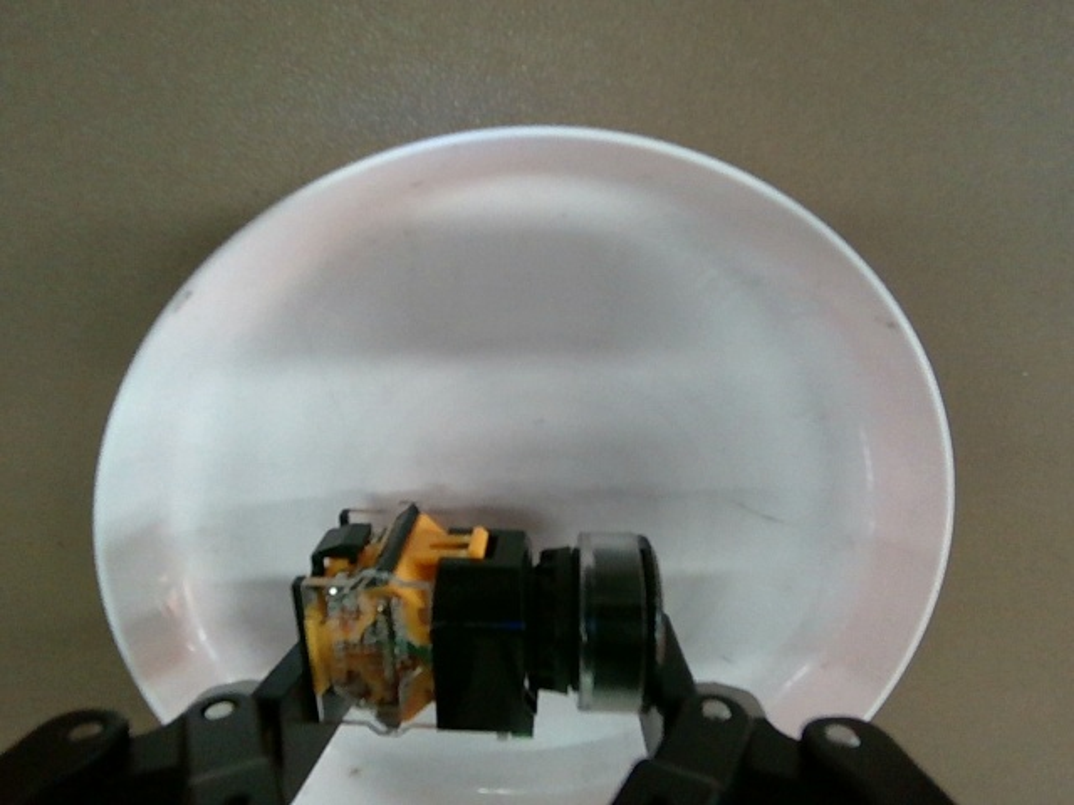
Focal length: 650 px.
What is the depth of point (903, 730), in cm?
17.7
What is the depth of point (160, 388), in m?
0.127
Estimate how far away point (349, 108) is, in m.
0.123
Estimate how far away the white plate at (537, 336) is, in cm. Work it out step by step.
Real span ~ 17.0 cm
Edges: (109, 418), (948, 436)
Apparent span = sqrt((948 - 109)**2 + (436 - 418)**2) = 839 px
Depth = focal length * real span / apparent span = 650 * 17.0 / 839 = 13.2 cm
